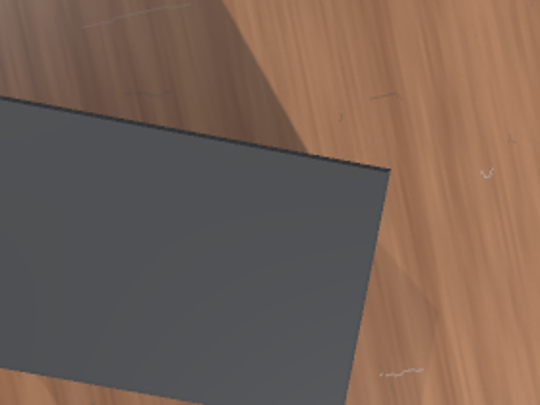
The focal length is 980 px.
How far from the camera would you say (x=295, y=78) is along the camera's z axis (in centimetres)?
25.5

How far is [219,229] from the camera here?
0.175 m

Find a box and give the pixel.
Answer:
(146, 258)

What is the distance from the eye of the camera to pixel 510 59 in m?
0.261

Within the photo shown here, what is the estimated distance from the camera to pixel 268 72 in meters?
0.254

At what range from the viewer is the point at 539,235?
26.3cm
